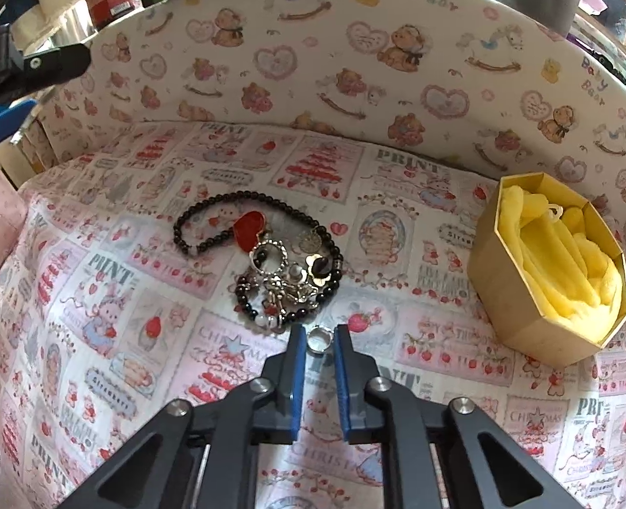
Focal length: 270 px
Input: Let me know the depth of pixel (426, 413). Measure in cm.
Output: about 6.5cm
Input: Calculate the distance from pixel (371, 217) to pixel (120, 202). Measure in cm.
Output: about 20.4cm
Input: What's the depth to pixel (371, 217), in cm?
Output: about 16.4cm
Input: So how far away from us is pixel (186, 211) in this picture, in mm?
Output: about 169mm
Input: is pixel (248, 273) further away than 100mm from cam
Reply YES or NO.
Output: YES
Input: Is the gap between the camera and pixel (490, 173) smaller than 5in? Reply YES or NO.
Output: NO
